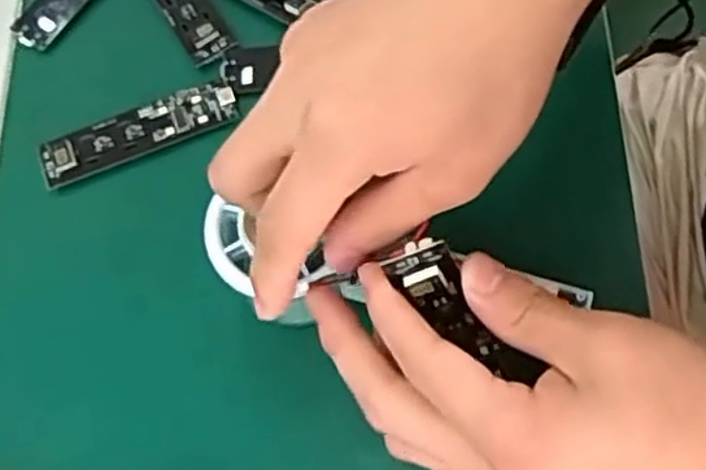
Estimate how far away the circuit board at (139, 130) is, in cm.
39.1
